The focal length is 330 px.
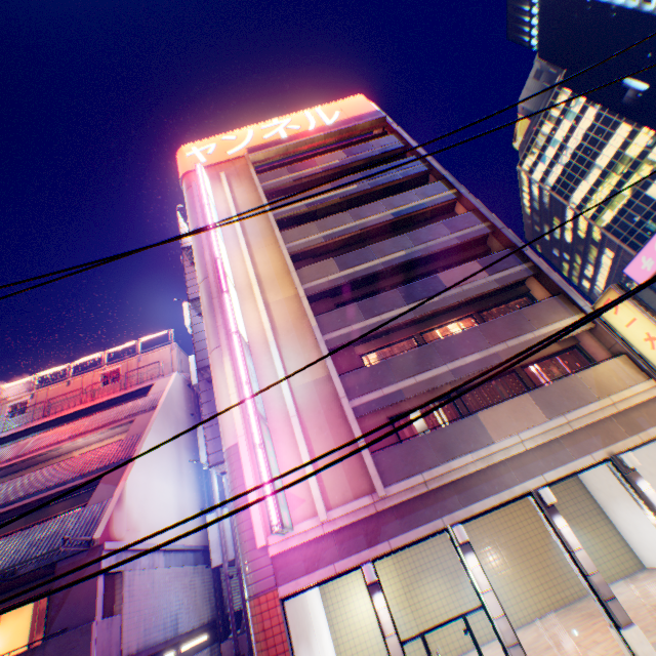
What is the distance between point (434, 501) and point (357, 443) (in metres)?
2.95

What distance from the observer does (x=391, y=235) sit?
18953 mm

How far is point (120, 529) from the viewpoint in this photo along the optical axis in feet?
35.9

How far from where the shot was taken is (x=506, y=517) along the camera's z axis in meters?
16.0

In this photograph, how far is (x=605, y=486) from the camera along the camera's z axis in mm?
15102

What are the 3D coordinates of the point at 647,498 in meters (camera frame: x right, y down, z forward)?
(9.49, 5.07, 9.75)

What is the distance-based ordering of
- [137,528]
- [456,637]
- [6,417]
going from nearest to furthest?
1. [137,528]
2. [456,637]
3. [6,417]

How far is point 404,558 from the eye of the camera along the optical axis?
15.6 metres

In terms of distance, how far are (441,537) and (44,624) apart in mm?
15467

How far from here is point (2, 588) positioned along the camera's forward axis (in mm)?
10367

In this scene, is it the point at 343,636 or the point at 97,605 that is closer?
the point at 97,605

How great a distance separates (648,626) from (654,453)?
5.51 metres

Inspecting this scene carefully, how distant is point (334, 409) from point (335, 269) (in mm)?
7052

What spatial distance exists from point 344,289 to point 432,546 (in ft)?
43.2

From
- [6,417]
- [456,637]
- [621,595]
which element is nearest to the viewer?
[621,595]

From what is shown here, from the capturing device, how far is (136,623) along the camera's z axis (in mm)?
10234

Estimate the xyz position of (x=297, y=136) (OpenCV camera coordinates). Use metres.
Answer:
(-2.13, -13.49, 23.14)

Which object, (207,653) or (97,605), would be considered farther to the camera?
(207,653)

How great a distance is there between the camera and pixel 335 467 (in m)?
11.2

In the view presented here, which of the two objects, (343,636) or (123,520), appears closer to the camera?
(123,520)

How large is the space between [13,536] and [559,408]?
1921 cm

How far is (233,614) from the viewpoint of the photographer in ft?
42.3

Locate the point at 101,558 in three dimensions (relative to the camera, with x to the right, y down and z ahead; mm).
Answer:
(-2334, 2376, 3387)
